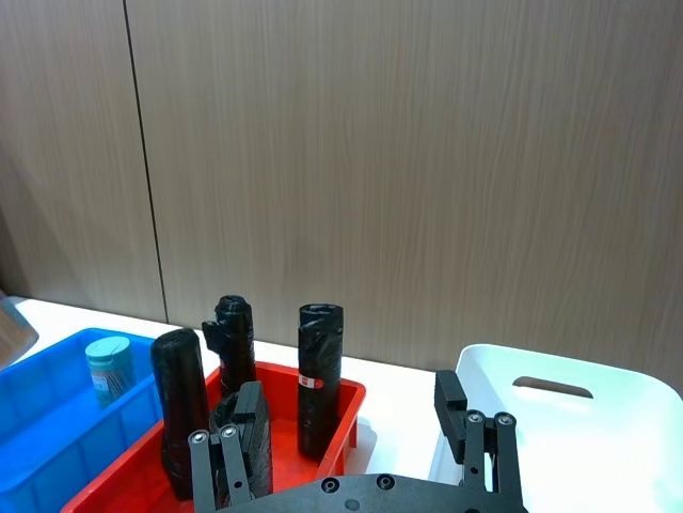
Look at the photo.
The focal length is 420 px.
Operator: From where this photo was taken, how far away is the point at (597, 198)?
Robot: 48.5cm.
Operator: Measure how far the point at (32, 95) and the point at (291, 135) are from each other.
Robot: 46.1cm.
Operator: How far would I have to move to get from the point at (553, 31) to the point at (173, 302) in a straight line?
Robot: 67.3cm.
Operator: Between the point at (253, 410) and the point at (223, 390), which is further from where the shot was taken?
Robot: The point at (223, 390).
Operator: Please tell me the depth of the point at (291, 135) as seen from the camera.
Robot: 57.6cm.
